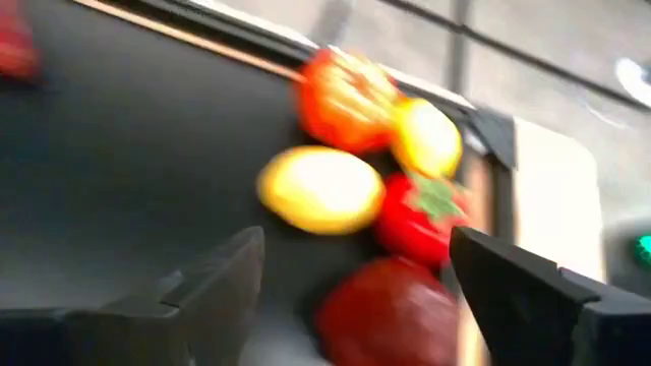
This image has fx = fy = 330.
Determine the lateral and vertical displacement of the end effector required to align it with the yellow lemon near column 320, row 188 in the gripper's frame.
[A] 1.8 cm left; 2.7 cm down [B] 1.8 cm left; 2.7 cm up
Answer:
A
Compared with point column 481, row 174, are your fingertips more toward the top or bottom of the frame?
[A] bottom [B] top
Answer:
A
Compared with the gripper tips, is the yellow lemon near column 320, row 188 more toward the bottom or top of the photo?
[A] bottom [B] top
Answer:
B
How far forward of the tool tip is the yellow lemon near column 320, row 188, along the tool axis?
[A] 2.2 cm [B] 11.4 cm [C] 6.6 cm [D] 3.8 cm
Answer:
B
